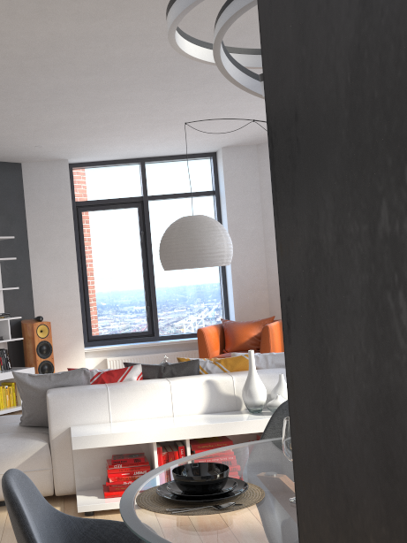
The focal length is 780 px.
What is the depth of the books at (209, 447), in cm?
490.8
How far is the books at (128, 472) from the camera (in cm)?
495.6
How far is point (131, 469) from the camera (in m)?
4.924
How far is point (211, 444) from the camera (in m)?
4.897
